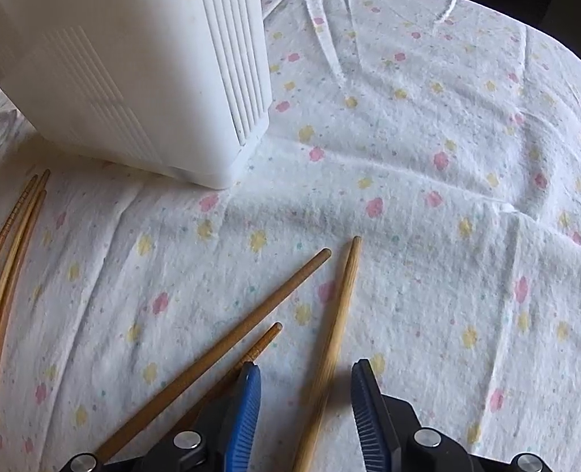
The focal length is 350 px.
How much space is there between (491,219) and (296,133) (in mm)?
104

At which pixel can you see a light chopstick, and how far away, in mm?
[333, 348], 126 mm

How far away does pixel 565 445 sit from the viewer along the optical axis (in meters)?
0.097

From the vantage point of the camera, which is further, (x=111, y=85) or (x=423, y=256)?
(x=423, y=256)

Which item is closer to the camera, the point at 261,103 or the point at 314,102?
the point at 261,103

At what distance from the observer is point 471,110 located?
0.178 m

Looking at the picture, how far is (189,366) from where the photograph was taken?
127mm

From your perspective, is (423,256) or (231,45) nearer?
(231,45)

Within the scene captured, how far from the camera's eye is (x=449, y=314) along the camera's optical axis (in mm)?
129

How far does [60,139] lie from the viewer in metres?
0.167

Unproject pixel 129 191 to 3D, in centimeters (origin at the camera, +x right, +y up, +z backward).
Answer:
(-8.1, 2.5, -16.3)

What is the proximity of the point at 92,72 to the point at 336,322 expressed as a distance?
0.130 m

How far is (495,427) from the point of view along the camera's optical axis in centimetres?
10.6

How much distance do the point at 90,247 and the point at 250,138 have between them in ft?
0.304

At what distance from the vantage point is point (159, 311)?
0.451 feet

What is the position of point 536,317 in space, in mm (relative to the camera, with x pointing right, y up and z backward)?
(110, -32, -125)

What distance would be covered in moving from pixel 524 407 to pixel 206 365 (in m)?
0.133

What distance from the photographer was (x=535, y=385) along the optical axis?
0.111 m
